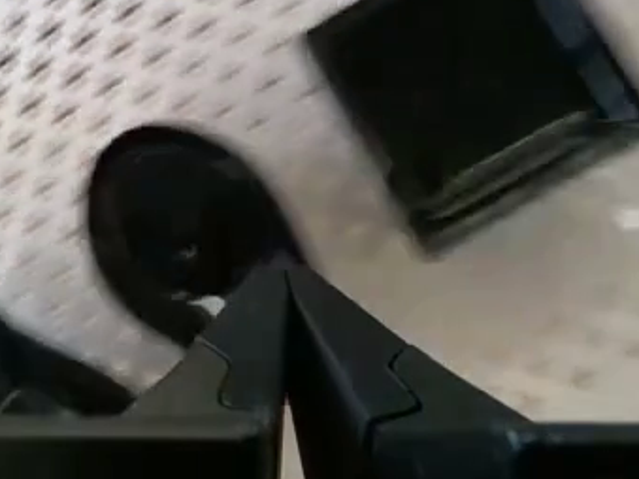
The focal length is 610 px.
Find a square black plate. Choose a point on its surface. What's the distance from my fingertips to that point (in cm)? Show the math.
Where the fingertips would meet: pixel (292, 298), depth ≈ 11.0 cm
Square black plate: pixel (481, 82), depth ≈ 15.0 cm
Ahead = object depth − fingertip depth = 15.0 − 11.0 = 4.0 cm
Right of the fingertips ≈ 5.0 cm
Down from the fingertips ≈ -4.6 cm
Straight-line distance = √(ahead² + right² + down²) = √(4.0² + 5.0² + (-4.6)²) = 7.9 cm
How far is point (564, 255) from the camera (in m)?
0.161
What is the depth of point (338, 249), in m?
0.169
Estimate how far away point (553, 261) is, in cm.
16.1
